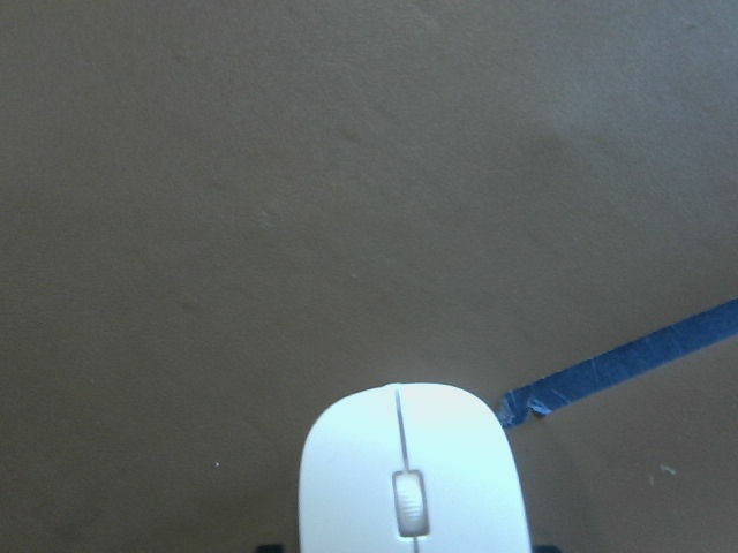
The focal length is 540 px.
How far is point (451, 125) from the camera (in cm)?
15.5
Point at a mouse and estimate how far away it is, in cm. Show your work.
Position in the image: (408, 471)
Edge pixels: (300, 467), (516, 467)
Size in the image = 516 − 300 = 216 px
True size ≈ 5.3 cm
Depth = focal length × true size ÷ size in the image = 540 × 5.3 ÷ 216 = 13.2 cm
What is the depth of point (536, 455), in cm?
15.3
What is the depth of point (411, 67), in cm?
15.5
